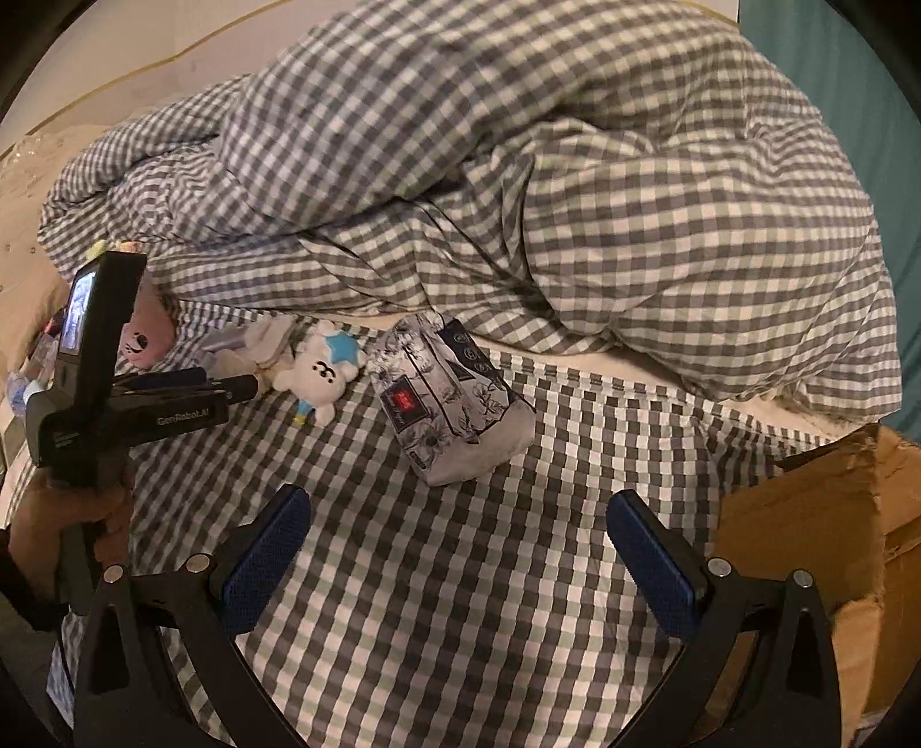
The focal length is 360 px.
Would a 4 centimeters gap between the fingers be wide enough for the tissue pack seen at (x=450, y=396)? No.
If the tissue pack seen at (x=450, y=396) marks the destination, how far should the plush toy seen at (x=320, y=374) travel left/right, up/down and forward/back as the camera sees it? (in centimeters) 9.5 right, then 1.6 down, then 0.4 back
